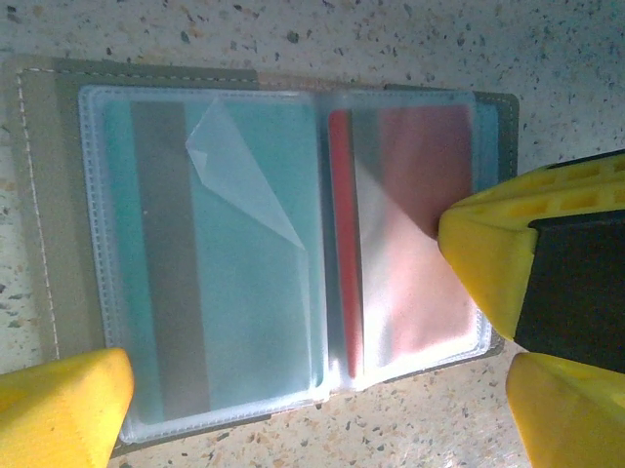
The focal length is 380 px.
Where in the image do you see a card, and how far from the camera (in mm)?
[420,185], 123 mm

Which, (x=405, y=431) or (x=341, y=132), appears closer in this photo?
(x=341, y=132)

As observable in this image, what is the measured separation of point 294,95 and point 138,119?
4.3 cm

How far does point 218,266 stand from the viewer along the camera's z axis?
0.104 m

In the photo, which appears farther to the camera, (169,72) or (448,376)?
(448,376)

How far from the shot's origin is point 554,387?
7.6 centimetres

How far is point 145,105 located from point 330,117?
49mm

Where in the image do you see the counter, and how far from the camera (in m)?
(391, 39), 0.124 m

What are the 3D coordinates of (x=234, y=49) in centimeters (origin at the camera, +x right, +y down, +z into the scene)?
(-2.2, -5.2, 10.7)

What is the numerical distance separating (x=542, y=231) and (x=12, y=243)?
0.129 meters

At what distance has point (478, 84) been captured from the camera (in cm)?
13.9

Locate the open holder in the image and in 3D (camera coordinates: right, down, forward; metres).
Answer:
(59, 195), at (-0.063, -0.009, 0.094)

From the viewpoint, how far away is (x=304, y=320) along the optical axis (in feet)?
0.377

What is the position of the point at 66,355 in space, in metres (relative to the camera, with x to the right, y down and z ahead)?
(-0.065, 0.032, 0.100)

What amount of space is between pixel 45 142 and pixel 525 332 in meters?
0.133

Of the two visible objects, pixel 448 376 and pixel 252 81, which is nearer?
pixel 252 81

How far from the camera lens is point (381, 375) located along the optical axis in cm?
12.9

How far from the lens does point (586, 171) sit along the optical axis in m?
0.110

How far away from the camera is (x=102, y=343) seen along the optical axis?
0.100 meters

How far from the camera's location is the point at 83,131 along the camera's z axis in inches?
3.63
